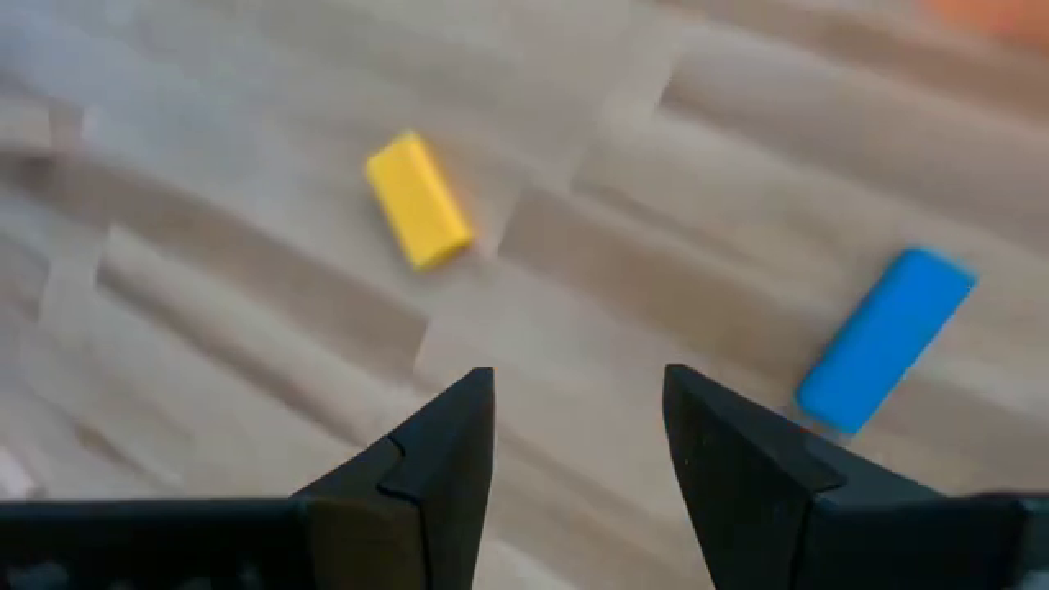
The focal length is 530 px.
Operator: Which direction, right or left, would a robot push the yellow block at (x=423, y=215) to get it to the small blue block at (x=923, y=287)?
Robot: right
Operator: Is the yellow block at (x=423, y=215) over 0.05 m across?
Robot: Nope.
